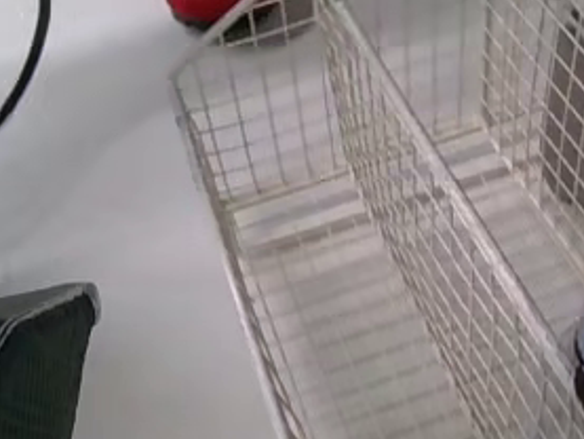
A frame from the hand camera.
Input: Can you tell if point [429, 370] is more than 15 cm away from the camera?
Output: Yes.
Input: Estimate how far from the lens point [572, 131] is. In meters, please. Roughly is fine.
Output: 0.33 m.
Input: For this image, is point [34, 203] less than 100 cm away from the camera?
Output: Yes.
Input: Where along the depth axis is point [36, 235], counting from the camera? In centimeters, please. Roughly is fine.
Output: 42 cm.
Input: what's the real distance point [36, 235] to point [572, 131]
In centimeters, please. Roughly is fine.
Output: 26 cm.
